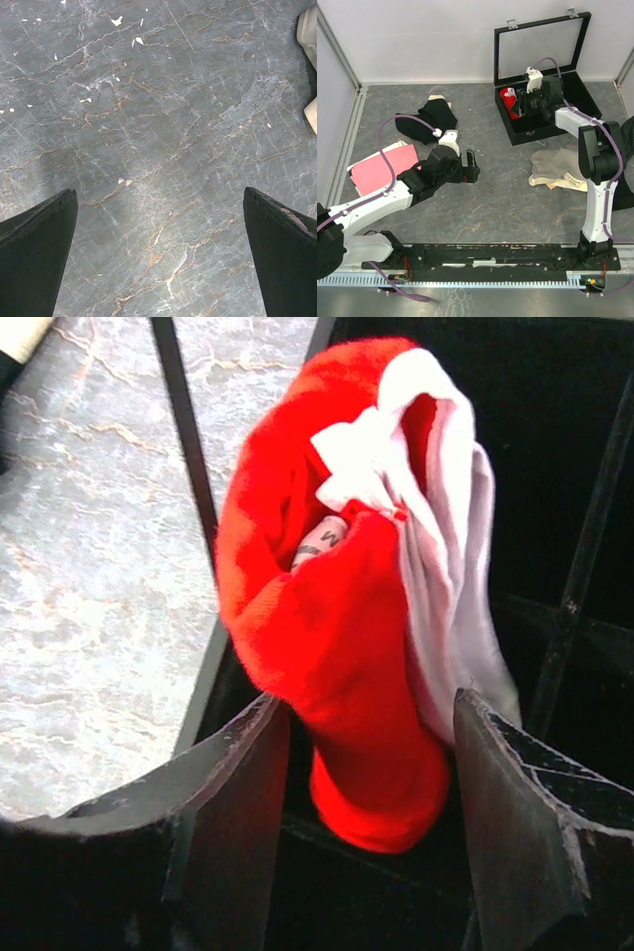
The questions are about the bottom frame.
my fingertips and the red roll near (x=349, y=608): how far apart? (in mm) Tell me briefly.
About 41 millimeters from the red roll near (x=349, y=608).
